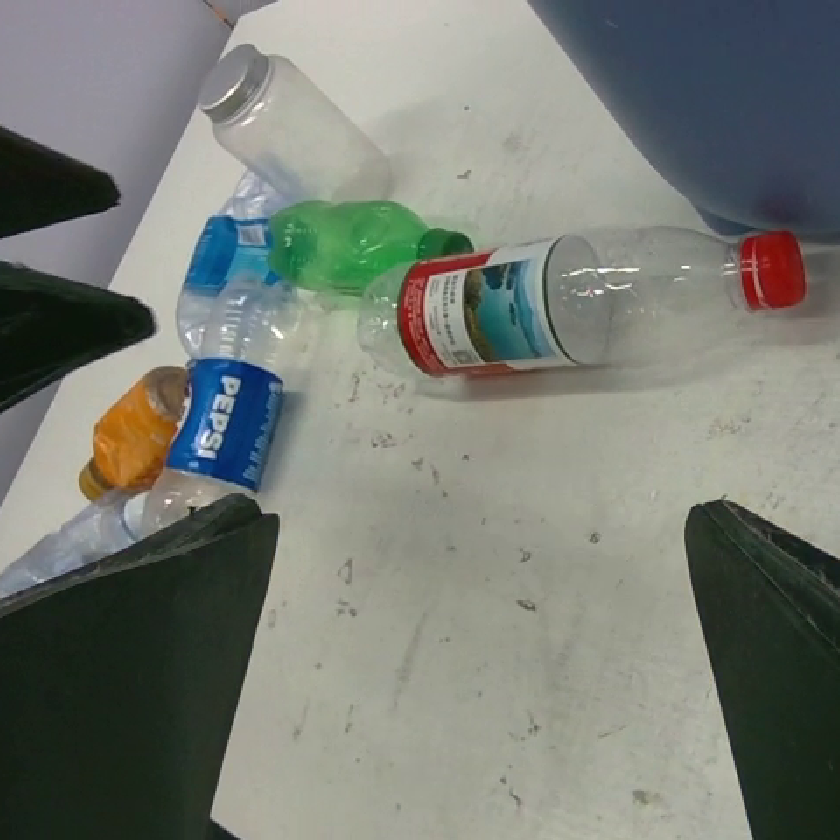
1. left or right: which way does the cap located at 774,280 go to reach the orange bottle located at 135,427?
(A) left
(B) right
(A) left
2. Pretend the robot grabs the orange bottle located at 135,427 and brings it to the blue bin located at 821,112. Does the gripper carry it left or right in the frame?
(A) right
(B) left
(A) right
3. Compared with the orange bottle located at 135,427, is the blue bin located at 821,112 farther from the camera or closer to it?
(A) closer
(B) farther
(A) closer
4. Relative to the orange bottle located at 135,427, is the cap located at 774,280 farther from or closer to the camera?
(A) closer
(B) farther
(A) closer
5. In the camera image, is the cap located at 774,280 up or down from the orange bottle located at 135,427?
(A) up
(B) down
(A) up
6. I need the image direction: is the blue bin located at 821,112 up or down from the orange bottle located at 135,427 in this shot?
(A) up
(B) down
(A) up
